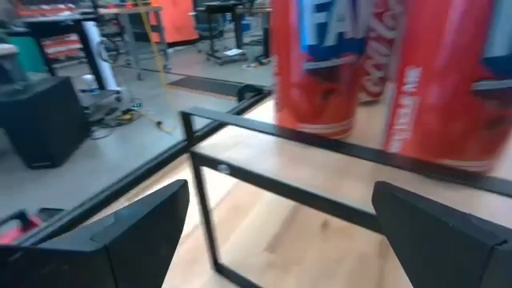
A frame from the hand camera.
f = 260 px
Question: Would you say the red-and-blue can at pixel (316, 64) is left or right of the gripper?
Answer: Relative to the gripper, the red-and-blue can at pixel (316, 64) is on the right.

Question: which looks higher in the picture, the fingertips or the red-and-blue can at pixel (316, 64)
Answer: In the picture, the red-and-blue can at pixel (316, 64) appears higher than the fingertips.

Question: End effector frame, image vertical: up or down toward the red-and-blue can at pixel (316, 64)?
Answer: Seen from the hand camera, aiming at the red-and-blue can at pixel (316, 64) calls for a shift up.

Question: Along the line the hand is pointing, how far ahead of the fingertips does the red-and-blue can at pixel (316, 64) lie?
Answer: In the gripper's forward direction, the gap from the tips to the red-and-blue can at pixel (316, 64) measures 6.9 cm.

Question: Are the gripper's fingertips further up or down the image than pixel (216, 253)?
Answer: The gripper's fingertips are further up in the image.

